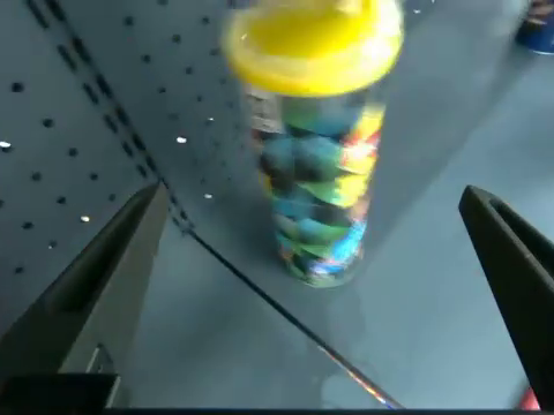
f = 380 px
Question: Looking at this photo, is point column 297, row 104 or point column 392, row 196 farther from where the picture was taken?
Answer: Point column 392, row 196 is the more distant one.

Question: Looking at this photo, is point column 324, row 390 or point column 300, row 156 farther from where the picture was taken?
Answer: Point column 324, row 390 is the more distant one.

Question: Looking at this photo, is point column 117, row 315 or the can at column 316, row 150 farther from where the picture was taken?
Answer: The can at column 316, row 150 is the more distant one.

